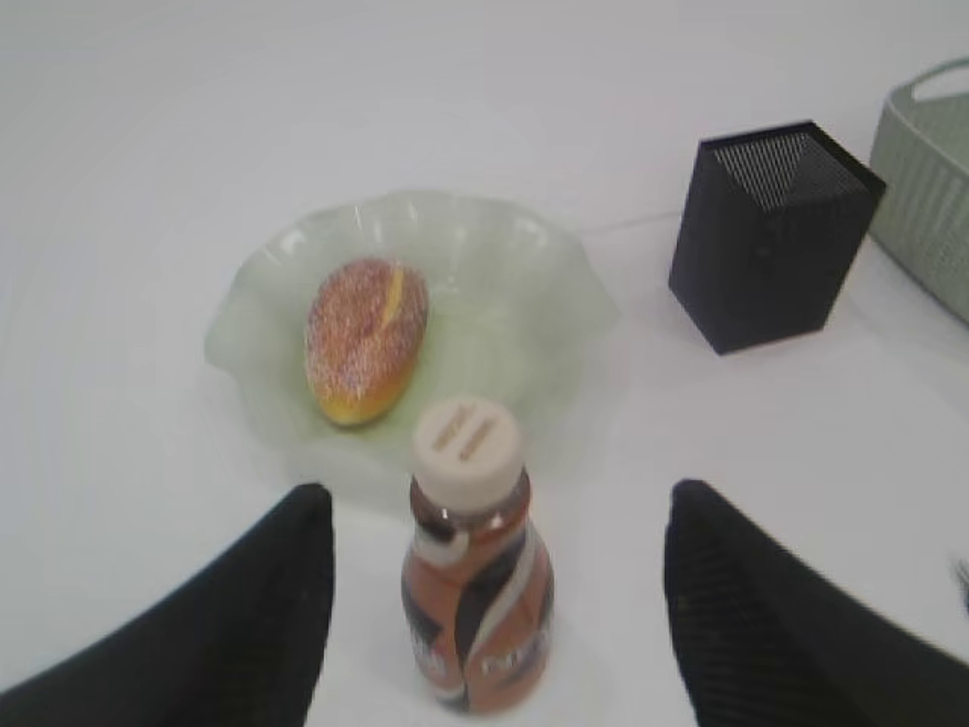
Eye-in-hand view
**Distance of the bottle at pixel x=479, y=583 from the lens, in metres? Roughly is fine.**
0.24m.

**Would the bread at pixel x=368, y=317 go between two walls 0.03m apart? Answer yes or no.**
No.

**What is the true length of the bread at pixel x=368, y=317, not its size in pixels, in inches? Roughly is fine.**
4in.

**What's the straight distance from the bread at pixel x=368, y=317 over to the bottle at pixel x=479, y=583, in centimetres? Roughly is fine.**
19cm.

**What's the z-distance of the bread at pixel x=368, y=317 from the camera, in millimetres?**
395mm.

